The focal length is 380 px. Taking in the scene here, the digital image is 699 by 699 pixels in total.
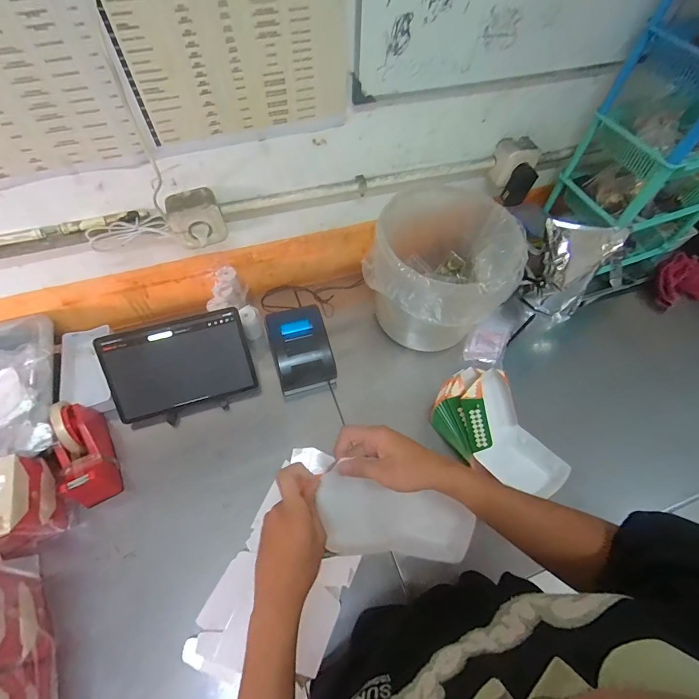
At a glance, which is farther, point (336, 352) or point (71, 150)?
point (336, 352)

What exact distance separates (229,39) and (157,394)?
55.8cm

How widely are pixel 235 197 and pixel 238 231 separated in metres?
0.080

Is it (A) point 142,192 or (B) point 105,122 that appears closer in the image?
(B) point 105,122

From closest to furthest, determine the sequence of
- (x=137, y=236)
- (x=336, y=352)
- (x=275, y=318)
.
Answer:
(x=137, y=236), (x=275, y=318), (x=336, y=352)

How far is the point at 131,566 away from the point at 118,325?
463 millimetres

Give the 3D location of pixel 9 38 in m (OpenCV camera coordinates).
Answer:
(-0.362, -0.332, 0.400)

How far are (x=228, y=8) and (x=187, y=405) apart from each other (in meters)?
0.600

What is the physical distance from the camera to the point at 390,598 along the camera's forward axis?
573 mm

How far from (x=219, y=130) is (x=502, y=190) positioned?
54.9 cm

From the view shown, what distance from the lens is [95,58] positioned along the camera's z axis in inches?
17.13

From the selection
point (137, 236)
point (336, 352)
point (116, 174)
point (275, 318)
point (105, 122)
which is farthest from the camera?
point (336, 352)

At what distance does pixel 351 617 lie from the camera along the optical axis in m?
0.550

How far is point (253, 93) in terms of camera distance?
20.71 inches

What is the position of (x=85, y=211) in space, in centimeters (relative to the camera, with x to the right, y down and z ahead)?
(-40.8, -21.4, 58.0)

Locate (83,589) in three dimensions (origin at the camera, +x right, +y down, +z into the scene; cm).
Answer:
(-41.6, 37.5, 58.7)

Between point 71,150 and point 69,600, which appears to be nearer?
point 71,150

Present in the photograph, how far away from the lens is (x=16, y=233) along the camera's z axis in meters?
0.569

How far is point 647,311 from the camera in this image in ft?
3.178

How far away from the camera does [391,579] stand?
0.587 metres

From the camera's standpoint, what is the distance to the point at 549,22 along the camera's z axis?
0.586 m

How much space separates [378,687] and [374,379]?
1.990 feet

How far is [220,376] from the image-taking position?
71.7 centimetres
